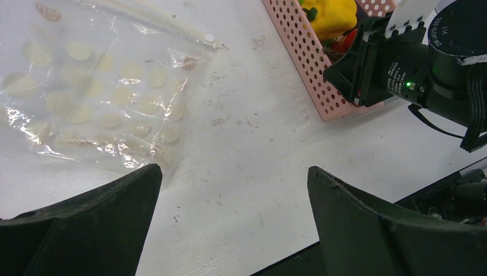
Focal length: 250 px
Would taping a card over the right half of the image leave the yellow pepper at (x=330, y=14) mostly uncovered?
[A] yes [B] no
[B]
Does the right half of the photo contain less or more of the yellow pepper at (x=330, y=14) than the left half?
[A] less [B] more
[B]
